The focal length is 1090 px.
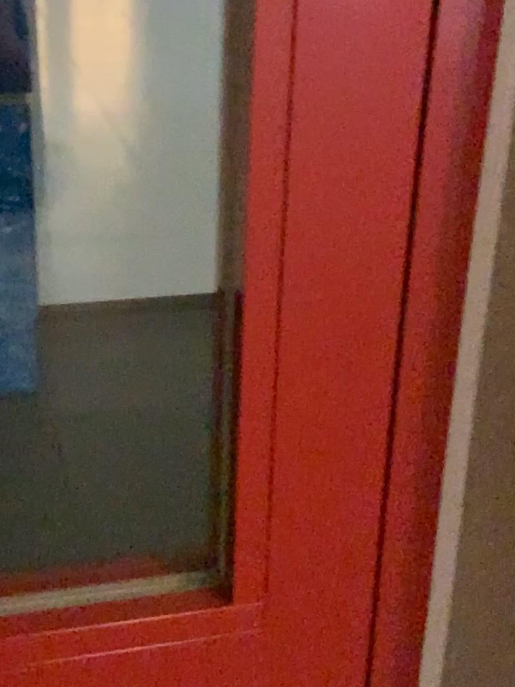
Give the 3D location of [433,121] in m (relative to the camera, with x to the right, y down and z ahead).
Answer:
(0.09, -0.12, 0.57)

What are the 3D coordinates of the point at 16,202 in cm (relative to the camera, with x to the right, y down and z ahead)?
(-47, -28, 210)

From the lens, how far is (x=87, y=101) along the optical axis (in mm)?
3215

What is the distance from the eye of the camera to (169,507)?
2682mm

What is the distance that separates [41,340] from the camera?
11.1 feet

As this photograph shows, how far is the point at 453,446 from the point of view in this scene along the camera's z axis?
671mm

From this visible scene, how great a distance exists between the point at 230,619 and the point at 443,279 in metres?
0.24

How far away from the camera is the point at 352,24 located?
1.75 ft

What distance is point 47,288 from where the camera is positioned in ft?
11.4

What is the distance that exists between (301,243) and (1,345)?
2.43 m

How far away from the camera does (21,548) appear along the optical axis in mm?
2474

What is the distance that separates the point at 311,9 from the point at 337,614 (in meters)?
0.37

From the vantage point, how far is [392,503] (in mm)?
672

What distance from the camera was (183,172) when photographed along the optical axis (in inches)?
136

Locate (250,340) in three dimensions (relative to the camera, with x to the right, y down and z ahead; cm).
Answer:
(0, 0, 60)
